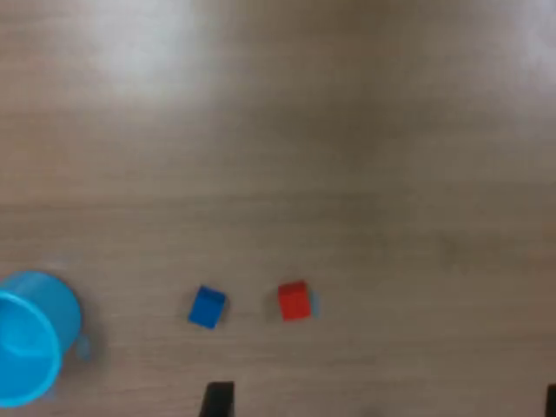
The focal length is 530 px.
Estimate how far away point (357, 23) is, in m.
0.440
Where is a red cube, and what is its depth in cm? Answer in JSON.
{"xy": [294, 299], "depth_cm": 46.2}
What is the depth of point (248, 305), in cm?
48.9
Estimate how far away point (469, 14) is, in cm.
44.0
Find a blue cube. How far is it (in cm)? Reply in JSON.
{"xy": [209, 303], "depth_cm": 46.1}
